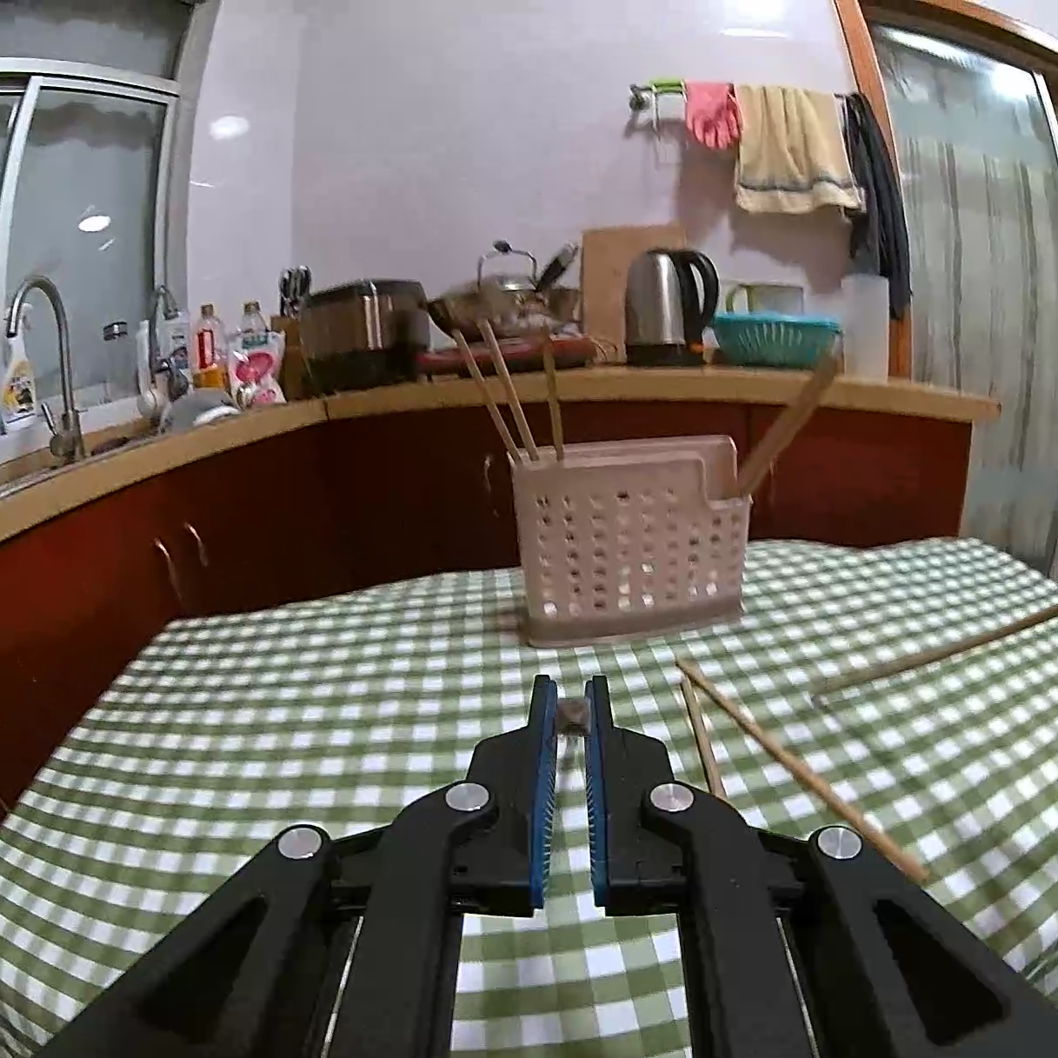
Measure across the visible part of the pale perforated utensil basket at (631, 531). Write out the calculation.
Actual size ≈ 18.4 cm
Edges: (520, 548), (747, 530)
Size in the image = √((747 − 520)² + (548 − 530)²) = 228 px
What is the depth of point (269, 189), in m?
1.19
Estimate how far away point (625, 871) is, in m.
0.06
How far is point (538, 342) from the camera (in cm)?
93.5
